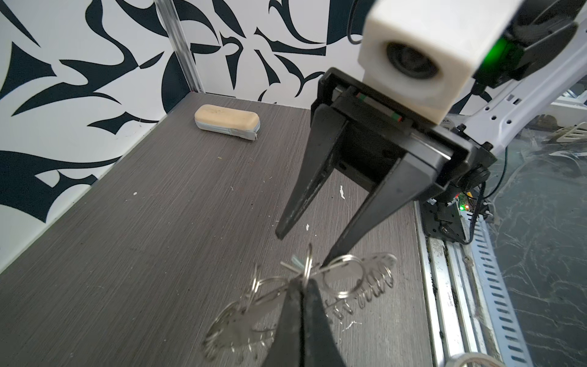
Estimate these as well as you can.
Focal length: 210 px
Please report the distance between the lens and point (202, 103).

Approximately 26.6 inches

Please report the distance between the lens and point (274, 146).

Approximately 21.6 inches

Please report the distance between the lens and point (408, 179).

Approximately 4.3 inches

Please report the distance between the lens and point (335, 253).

Approximately 4.5 inches

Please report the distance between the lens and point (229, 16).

Approximately 23.0 inches

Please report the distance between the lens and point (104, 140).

Approximately 19.8 inches

